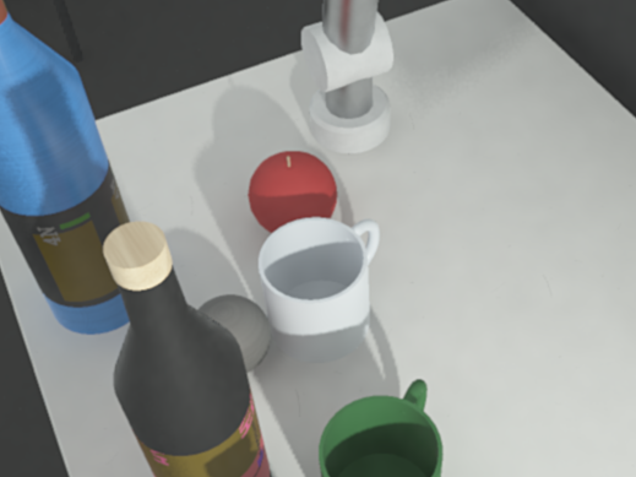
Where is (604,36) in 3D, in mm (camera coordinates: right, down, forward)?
(315, -223, 956)

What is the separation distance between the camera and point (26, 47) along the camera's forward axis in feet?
1.929

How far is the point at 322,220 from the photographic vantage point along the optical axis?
0.727m

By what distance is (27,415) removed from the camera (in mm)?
1759

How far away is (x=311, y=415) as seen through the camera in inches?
27.91

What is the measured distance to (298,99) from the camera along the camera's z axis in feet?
3.124

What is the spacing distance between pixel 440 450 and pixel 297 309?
0.163 meters

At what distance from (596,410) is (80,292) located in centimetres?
42.4

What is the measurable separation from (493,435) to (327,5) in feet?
1.279

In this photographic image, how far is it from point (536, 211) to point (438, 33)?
0.286 metres

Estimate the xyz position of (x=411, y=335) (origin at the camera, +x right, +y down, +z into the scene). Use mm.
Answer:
(79, 82, 751)

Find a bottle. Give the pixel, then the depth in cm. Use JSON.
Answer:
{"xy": [39, 158], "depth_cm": 61.6}

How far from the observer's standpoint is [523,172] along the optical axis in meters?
0.864

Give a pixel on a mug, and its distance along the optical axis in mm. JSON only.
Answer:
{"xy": [313, 275], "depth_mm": 783}

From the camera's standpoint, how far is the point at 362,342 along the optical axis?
749 millimetres

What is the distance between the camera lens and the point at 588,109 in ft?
3.002
